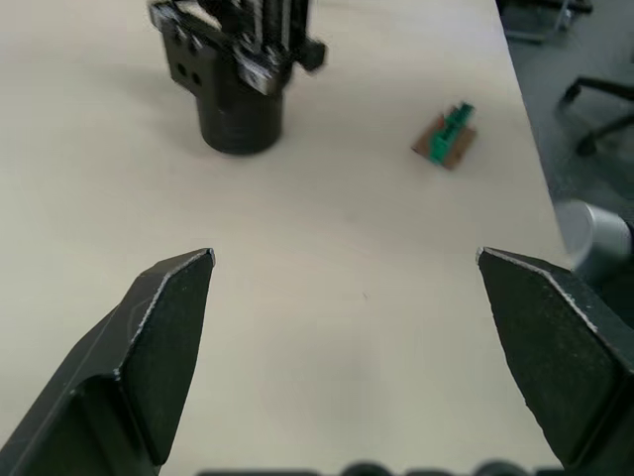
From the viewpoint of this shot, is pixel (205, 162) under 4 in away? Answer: no
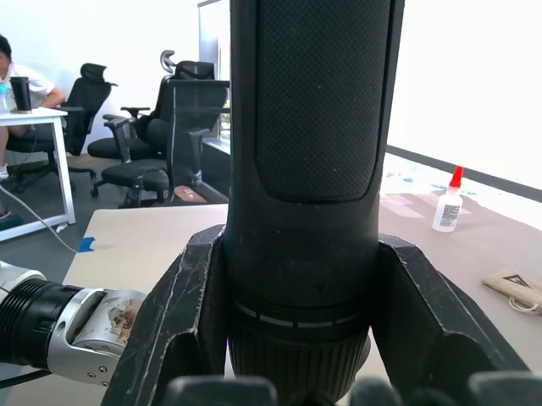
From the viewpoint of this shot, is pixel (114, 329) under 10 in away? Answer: yes
